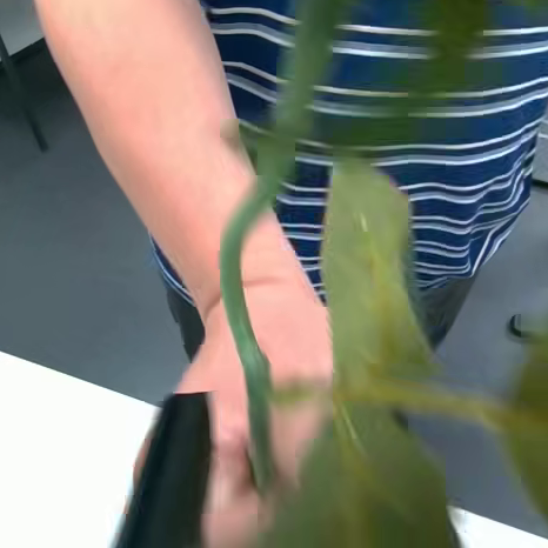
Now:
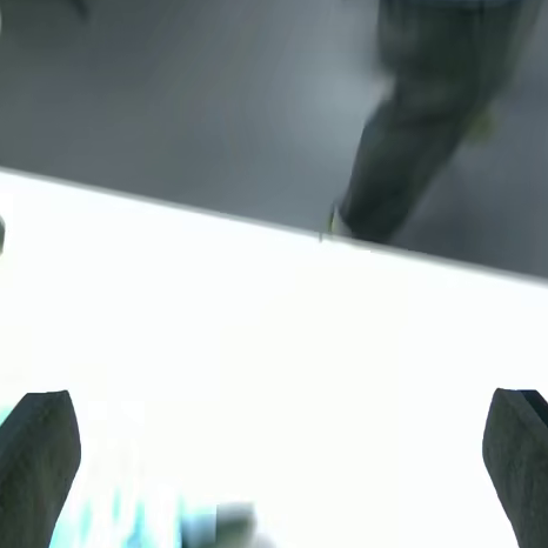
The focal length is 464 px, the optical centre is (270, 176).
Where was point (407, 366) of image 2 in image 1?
out of view
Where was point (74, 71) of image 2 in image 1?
[17, 203]
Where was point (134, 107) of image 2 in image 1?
[73, 250]
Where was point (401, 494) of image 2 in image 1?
out of view
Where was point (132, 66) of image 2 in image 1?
[79, 208]
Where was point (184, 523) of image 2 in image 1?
out of view
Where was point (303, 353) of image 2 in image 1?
out of view
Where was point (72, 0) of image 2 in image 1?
[33, 136]
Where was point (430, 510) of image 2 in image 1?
out of view
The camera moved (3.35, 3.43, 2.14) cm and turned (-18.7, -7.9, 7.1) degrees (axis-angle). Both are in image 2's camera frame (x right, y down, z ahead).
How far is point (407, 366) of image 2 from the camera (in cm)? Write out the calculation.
In image 1: out of view, so can't triangulate
Estimated depth ~ 38.4 cm
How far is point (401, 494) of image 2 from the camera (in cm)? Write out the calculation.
In image 1: out of view, so can't triangulate
Estimated depth ~ 34.2 cm
